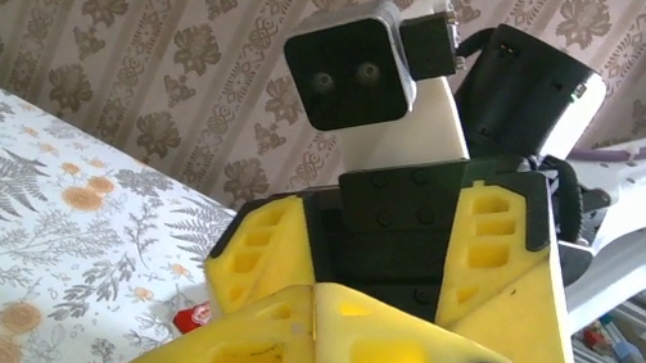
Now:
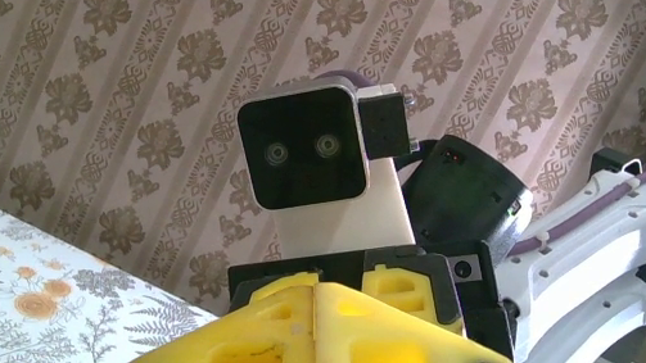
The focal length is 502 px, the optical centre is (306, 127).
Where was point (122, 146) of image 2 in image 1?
[158, 51]
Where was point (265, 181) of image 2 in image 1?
moved
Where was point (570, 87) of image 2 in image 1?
[628, 3]
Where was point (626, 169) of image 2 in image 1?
moved
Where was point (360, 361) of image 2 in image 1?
on the gripper
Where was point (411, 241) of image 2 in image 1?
moved
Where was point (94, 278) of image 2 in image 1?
[134, 178]
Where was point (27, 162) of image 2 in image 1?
[65, 64]
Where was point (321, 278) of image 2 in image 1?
moved
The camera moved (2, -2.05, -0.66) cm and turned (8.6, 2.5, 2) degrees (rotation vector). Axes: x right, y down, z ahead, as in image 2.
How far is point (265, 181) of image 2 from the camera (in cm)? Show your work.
Same point in image 1: it moved, so can't triangulate
Depth by eye: about 17.7 cm
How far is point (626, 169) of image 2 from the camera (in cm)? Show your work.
Same point in image 1: it moved, so can't triangulate
Depth by eye: about 40.4 cm
